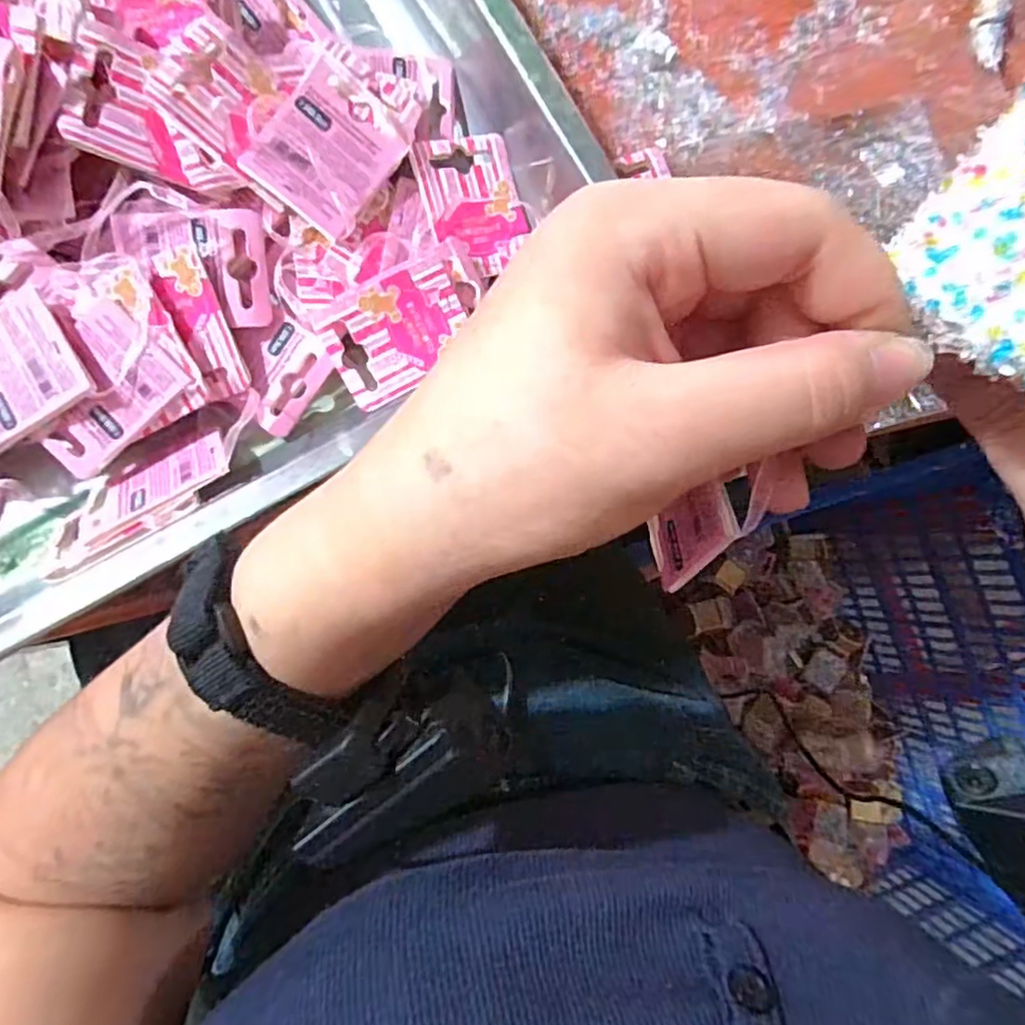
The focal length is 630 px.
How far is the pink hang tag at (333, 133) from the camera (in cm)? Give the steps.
Edges: (372, 91), (286, 207)
Actual size ≈ 5.8 cm
Apparent size = √((372 - 286)² + (207 - 91)²) = 144 px
Depth = focal length · actual size / apparent size = 630 · 5.8 / 144 = 25.4 cm
